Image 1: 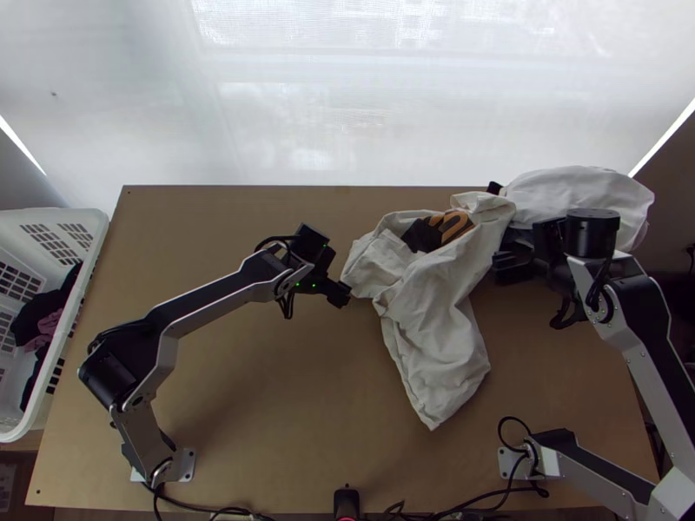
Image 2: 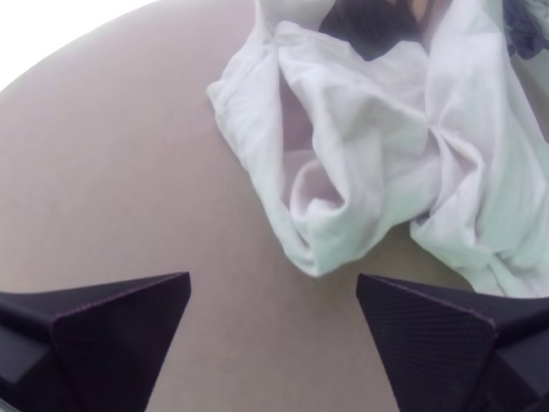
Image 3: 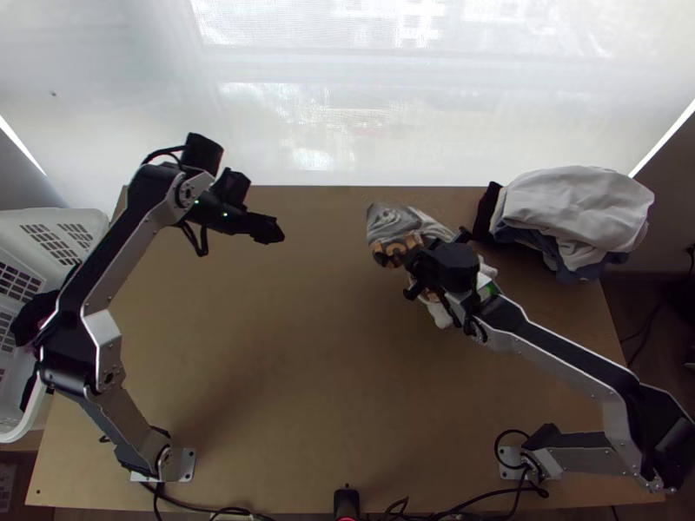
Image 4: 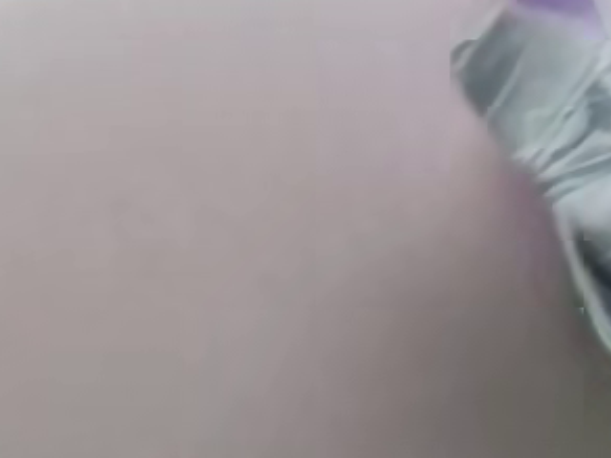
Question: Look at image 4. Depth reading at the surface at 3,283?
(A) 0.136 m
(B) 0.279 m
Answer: B

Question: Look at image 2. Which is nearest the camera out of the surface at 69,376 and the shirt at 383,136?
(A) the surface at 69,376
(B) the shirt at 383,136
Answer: A

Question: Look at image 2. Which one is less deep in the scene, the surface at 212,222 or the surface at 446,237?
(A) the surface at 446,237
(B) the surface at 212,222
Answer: A

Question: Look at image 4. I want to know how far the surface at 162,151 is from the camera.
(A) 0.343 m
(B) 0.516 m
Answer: A

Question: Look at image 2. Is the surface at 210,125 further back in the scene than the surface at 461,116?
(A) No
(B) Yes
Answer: B

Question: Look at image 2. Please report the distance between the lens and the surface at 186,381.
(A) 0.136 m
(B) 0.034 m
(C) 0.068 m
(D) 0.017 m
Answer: A

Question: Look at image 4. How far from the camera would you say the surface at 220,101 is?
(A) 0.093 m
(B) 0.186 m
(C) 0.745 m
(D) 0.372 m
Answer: D

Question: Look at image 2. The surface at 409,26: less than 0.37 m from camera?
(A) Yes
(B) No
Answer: A

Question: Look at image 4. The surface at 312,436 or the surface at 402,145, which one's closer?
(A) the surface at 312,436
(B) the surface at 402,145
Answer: A

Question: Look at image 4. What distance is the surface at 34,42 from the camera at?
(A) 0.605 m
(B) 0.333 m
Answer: B

